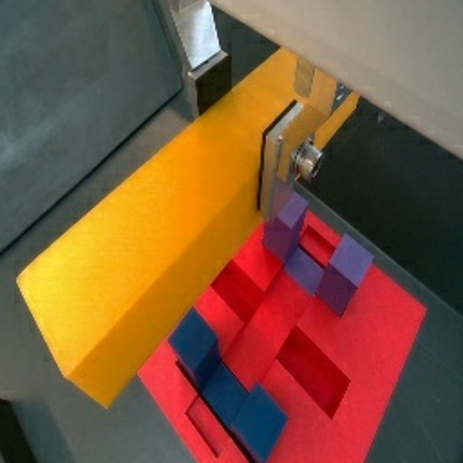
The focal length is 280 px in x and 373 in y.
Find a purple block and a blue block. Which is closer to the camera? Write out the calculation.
Purple block: pixel (301, 268), depth: about 32.1 cm
Blue block: pixel (261, 422), depth: about 20.5 cm
Comparison: 20.5 < 32.1
Closer to the camera: blue block
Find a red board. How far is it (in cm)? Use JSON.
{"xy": [335, 378], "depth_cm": 28.4}
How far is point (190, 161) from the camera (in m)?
0.120
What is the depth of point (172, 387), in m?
0.267
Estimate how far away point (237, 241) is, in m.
0.131
